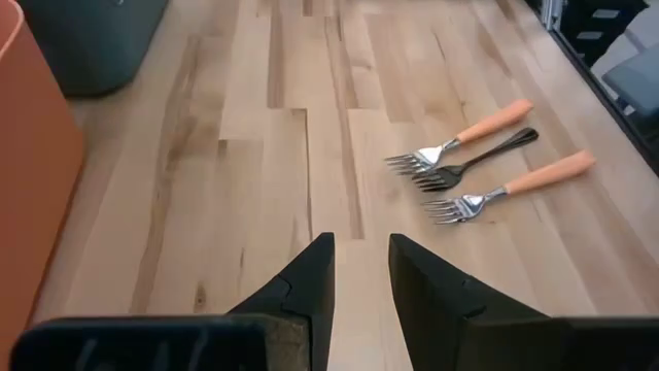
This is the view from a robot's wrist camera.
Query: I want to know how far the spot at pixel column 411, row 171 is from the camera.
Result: 0.323 m
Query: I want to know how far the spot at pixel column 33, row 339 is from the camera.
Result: 0.035 m
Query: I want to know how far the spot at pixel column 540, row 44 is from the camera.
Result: 0.471 m
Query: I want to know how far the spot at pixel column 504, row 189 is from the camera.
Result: 0.314 m
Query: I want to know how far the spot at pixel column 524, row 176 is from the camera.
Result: 0.320 m
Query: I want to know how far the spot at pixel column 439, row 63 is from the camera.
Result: 0.425 m
